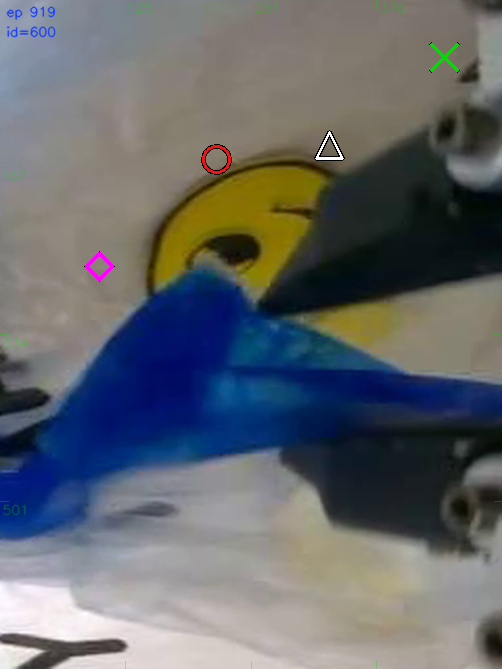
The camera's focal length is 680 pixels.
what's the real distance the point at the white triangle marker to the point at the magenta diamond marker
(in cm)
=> 6 cm
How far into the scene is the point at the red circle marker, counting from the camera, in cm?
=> 19 cm
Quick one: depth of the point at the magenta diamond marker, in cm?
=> 21 cm
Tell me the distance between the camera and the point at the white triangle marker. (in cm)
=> 20 cm
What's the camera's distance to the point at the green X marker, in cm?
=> 19 cm
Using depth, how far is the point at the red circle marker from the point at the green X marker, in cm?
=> 5 cm
